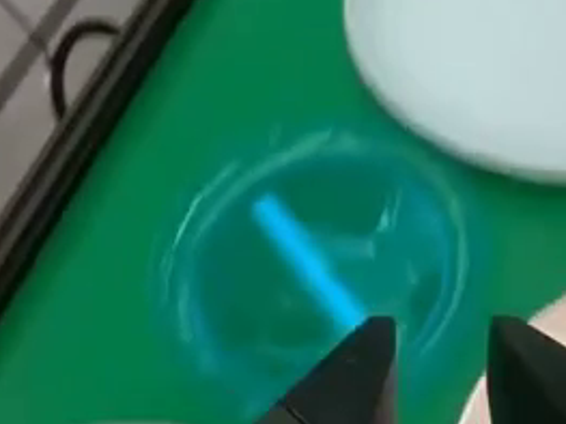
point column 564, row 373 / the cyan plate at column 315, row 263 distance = 0.246 m
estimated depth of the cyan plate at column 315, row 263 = 0.324 m
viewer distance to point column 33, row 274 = 0.369 m
